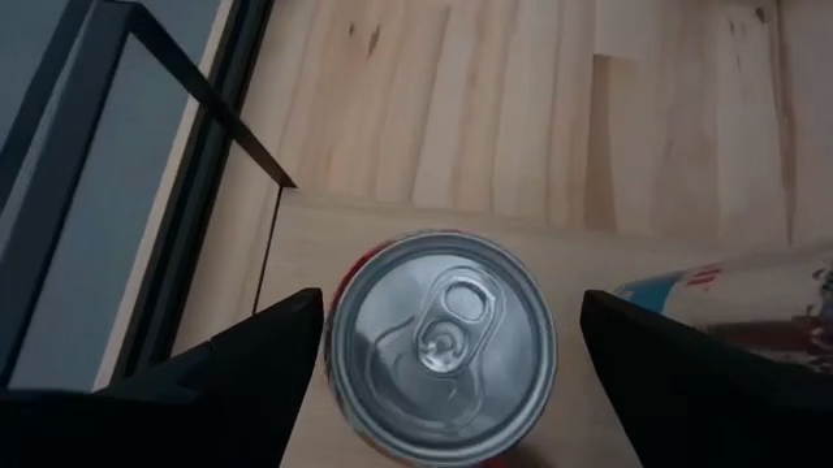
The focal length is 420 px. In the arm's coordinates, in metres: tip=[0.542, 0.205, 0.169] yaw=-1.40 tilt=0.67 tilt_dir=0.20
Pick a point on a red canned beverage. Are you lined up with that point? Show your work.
Red canned beverage: at (440, 330)
Spot straight below the gripper: (458, 311)
Error right in the picture ≈ -0.005 m
Error up in the picture ≈ -0.005 m
Picture right, in the arm's axes = (cos(yaw), sin(yaw)) = (cos(-1.40), sin(-1.40)) = (0.170, -0.985)
Picture up, in the arm's axes = (-sin(yaw), cos(yaw)) = (0.985, 0.170)
Move = error right · picture right + error up · picture up = -0.005 · (0.170, -0.985) + (-0.005) · (0.985, 0.170) = (-0.006, 0.004) m
New position = tip + move = (0.542, 0.205) + (-0.006, 0.004) = (0.536, 0.209) m
Length of the move = √((-0.006)² + 0.004²) = 0.007 m
Lined up (within 0.02 m)? 0.007 < 0.02, so yes
